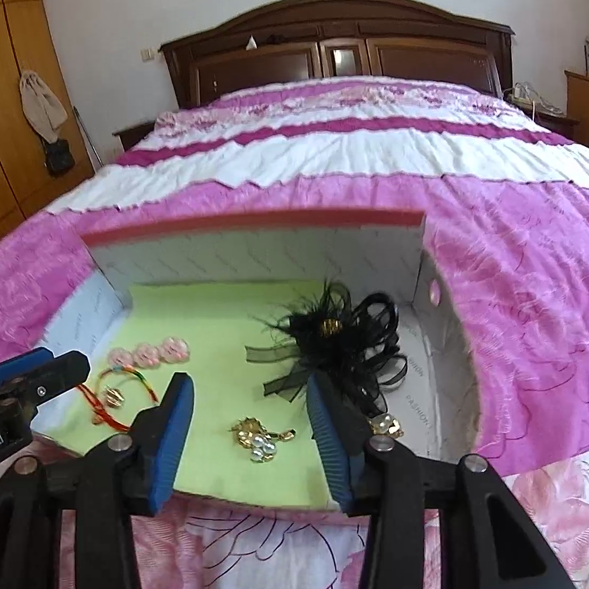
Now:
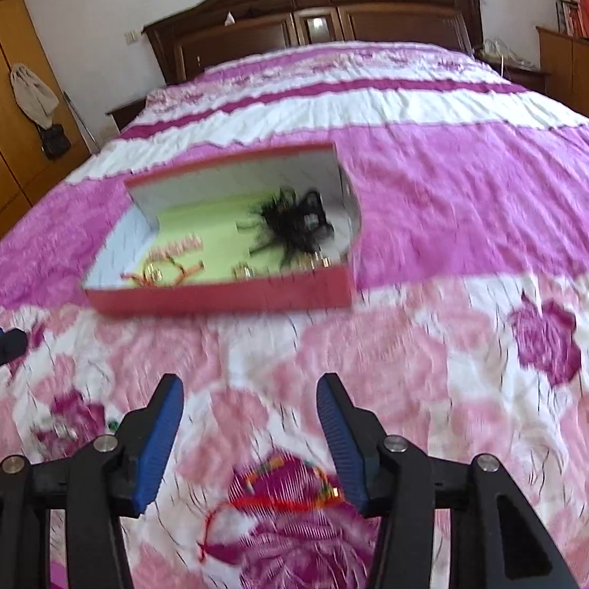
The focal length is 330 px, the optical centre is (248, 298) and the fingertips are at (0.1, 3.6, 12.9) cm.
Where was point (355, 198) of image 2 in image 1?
[451, 314]
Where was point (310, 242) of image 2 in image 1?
[372, 393]
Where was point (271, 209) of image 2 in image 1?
[307, 321]
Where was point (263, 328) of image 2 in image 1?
[279, 550]
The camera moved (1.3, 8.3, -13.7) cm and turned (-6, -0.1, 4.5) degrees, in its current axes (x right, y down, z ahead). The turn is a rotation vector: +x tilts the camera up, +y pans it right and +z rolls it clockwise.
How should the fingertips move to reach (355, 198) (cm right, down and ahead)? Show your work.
In image 1: (451, 314)
Lens distortion: too large to triangulate
Depth ≈ 28.8 cm
Right of the camera ≈ 10.0 cm
Down from the camera ≈ -9.4 cm
From the fingertips = (right, down, depth) - fingertips = (10.0, -9.4, 28.8) - (0.1, 3.6, 12.9) = (9.9, -13.0, 15.9) cm
Between the fingers? no
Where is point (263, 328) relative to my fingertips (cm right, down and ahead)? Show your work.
In image 1: (279, 550)
Lens distortion: too large to triangulate
Depth ≈ 27.5 cm
Right of the camera = (x - centre x) · depth / focal length = (263 - 248) · 27.5 / 330 = 1.2 cm
Down from the camera = (y - centre y) · depth / focal length = (328 - 298) · 27.5 / 330 = 2.5 cm
From the fingertips = (right, down, depth) - fingertips = (1.2, 2.5, 27.5) - (0.1, 3.6, 12.9) = (1.1, -1.1, 14.6) cm
Between the fingers? no
